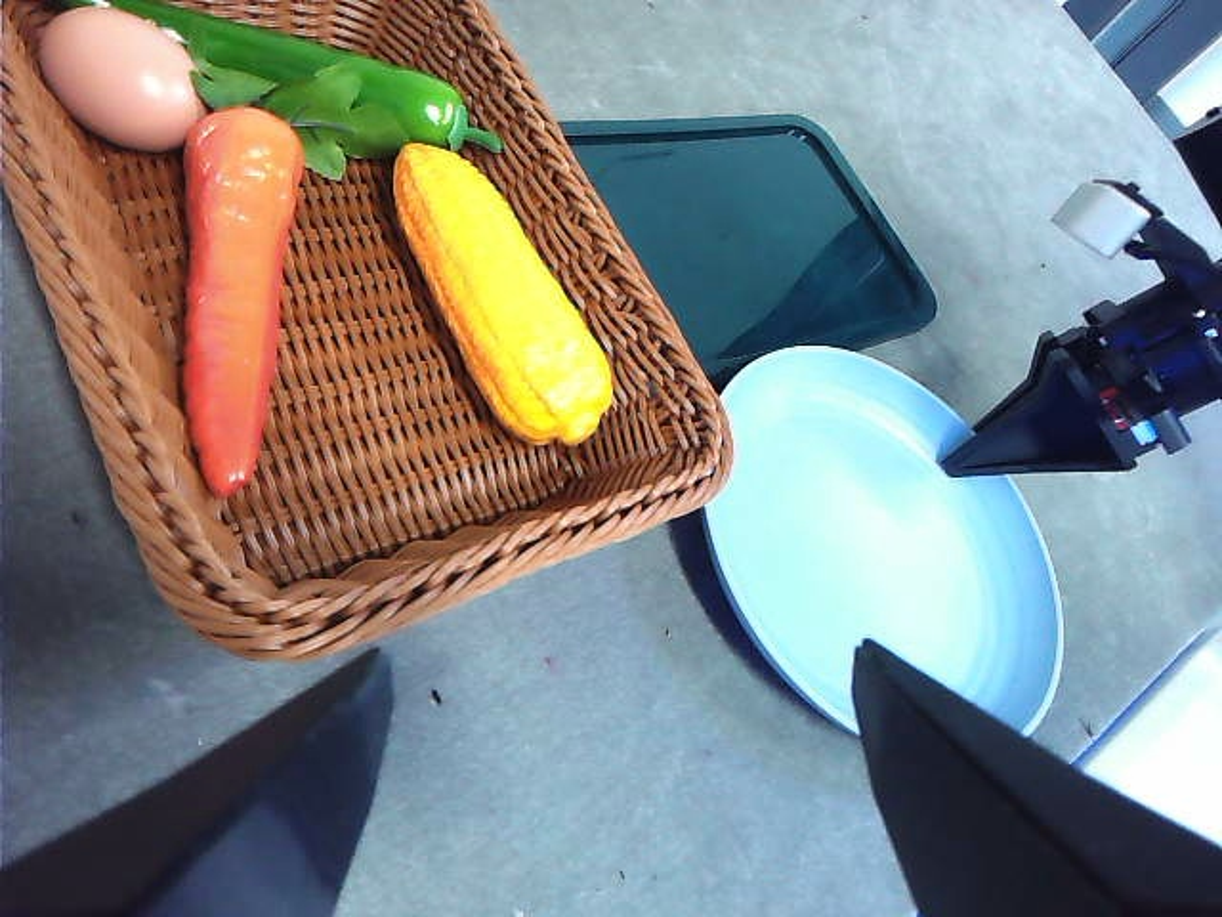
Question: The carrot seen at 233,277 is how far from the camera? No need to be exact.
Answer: ~28 cm.

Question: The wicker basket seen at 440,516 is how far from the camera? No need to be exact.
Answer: ~31 cm.

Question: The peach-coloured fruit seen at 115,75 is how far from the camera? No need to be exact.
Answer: ~30 cm.

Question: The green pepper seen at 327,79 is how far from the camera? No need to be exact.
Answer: ~33 cm.

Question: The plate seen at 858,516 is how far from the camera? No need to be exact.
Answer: ~42 cm.

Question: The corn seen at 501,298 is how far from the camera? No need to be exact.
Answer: ~31 cm.

